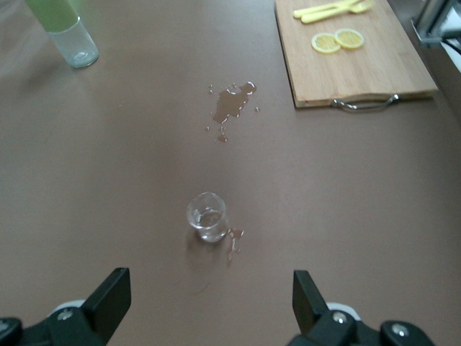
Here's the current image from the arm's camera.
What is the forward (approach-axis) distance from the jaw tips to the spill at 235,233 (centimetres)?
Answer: about 22.2cm
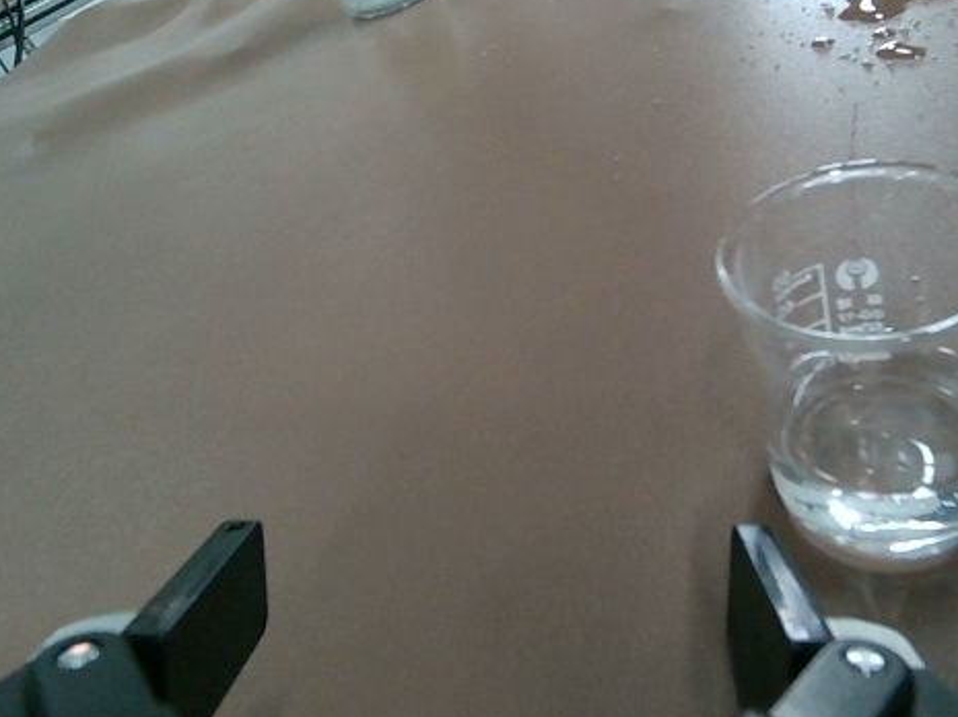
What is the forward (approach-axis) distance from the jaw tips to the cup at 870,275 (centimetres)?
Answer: about 5.2cm
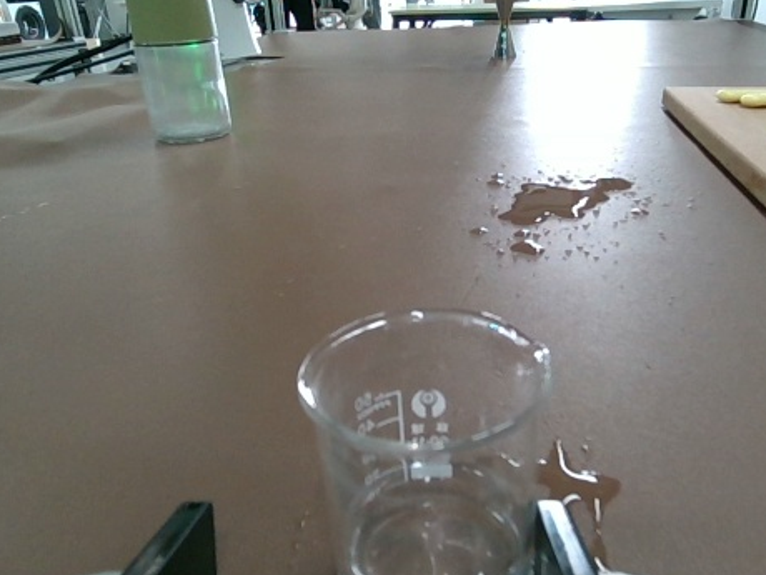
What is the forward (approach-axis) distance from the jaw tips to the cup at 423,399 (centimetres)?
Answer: about 3.3cm
